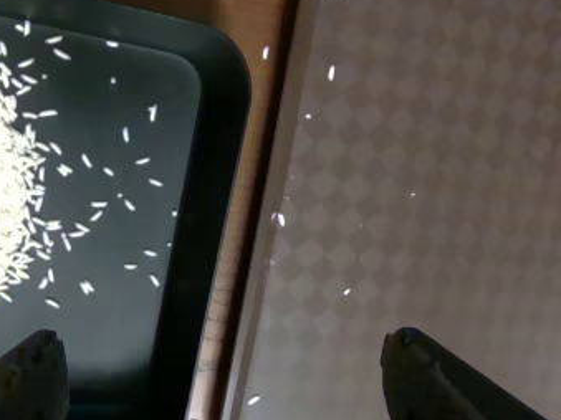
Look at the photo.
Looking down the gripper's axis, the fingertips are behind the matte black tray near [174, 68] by 158 mm.
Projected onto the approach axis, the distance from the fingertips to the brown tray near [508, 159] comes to 190 mm.
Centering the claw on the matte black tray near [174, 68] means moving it 20 mm left and 8 mm up.
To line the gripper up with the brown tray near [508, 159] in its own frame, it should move 155 mm right and 50 mm down.
